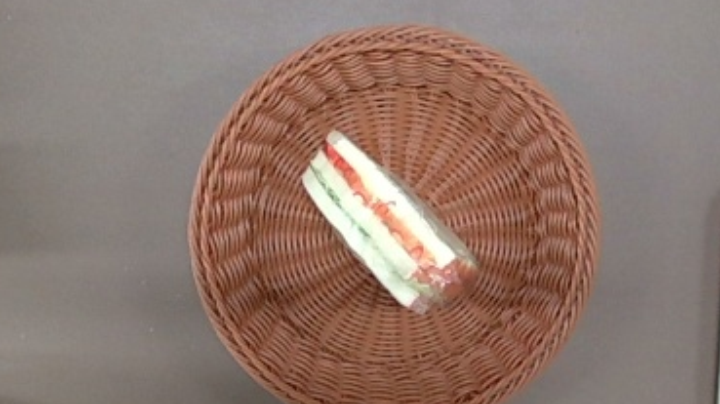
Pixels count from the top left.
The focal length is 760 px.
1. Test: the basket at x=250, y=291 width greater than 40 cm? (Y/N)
N
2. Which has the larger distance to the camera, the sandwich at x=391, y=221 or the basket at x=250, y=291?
basket
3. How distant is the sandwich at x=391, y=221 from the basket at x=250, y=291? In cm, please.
14.6
